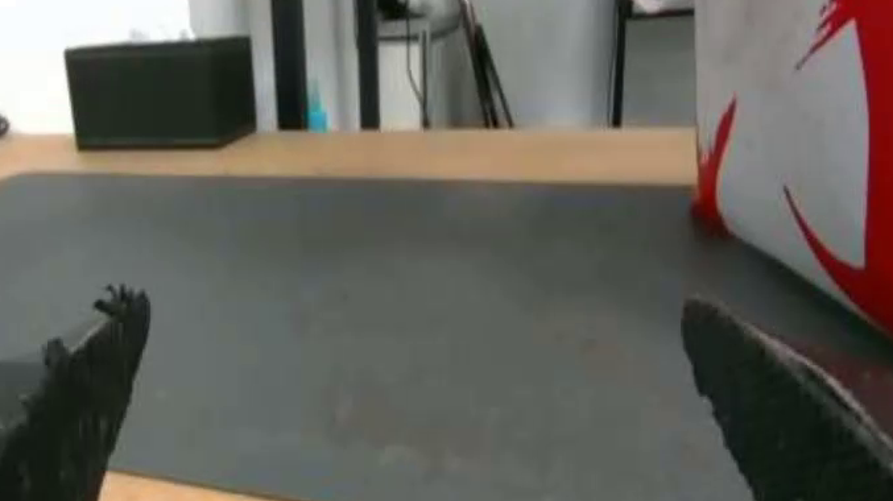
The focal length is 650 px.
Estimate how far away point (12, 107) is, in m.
0.990
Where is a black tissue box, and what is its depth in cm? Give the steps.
Location: (137, 92)
Edge pixels: (70, 100), (254, 90)
Size in pixels = √((254 − 70)² + (100 − 90)²) = 184 px
Physical size ≈ 22.9 cm
Depth = focal length × physical size / size in pixels = 650 × 22.9 / 184 = 80.9 cm
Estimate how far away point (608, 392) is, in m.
0.287
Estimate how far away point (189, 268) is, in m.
0.443
